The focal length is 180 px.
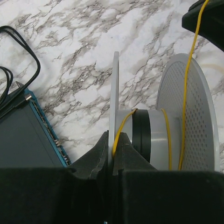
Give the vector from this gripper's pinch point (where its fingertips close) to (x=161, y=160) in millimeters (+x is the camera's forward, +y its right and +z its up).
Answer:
(15, 42, -23)

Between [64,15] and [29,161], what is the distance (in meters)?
0.372

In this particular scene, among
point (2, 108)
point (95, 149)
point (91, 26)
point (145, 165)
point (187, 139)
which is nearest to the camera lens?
point (145, 165)

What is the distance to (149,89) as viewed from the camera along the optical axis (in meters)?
0.433

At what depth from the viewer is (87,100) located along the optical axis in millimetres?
447

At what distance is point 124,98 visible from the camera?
1.435 ft

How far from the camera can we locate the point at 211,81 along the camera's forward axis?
41.8 centimetres

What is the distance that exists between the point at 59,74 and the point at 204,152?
41.3 cm

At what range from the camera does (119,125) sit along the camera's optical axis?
0.158 m

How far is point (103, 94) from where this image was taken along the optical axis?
0.445 meters

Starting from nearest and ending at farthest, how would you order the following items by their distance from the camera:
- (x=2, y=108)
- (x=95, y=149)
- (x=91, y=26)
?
(x=95, y=149)
(x=2, y=108)
(x=91, y=26)

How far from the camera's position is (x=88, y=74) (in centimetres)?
45.6

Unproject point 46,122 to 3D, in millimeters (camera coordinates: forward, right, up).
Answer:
(441, -153, -25)

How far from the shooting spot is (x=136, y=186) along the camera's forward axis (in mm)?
32

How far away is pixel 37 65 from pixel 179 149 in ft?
1.251

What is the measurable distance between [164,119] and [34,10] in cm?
49.7

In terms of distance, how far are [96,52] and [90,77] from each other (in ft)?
0.214

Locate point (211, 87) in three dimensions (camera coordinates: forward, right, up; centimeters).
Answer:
(41.6, 23.5, 5.9)

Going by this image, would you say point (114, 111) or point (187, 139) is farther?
point (187, 139)

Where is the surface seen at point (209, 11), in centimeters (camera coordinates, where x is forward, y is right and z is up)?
(14.8, 8.2, 8.4)

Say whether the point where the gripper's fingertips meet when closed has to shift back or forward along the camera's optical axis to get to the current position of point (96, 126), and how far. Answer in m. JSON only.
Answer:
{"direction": "forward", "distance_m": 0.287}

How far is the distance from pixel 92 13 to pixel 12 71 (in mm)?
254

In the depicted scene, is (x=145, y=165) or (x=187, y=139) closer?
(x=145, y=165)

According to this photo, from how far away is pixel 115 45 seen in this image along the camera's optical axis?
18.03 inches

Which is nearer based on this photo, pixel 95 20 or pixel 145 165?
pixel 145 165

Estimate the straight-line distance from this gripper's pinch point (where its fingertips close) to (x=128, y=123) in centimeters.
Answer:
2.7

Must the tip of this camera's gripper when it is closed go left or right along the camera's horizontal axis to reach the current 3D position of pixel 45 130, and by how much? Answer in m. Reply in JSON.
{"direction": "left", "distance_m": 0.147}
